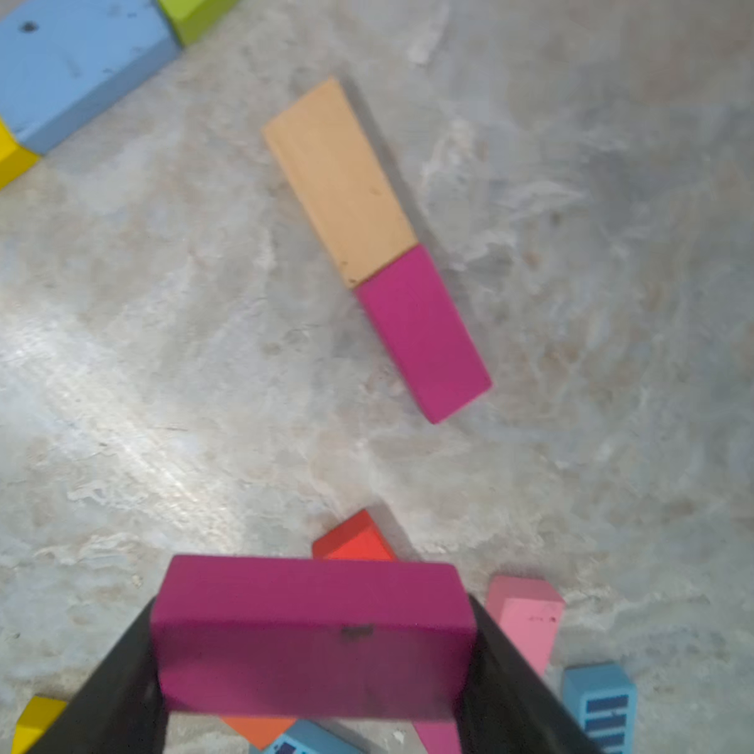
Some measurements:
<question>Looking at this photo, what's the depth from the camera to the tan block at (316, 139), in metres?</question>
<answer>0.148 m</answer>
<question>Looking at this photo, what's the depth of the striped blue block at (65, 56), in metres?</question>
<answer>0.135 m</answer>
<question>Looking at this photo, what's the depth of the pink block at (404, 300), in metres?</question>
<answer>0.161 m</answer>
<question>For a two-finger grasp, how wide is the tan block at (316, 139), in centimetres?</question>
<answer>3.1 cm</answer>
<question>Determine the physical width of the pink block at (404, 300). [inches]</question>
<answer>1.2 in</answer>
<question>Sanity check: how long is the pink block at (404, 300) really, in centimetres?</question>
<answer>6.0 cm</answer>
